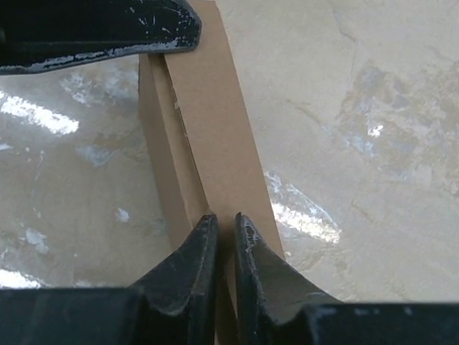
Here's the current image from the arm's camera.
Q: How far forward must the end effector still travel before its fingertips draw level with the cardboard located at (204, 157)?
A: 0.024 meters.
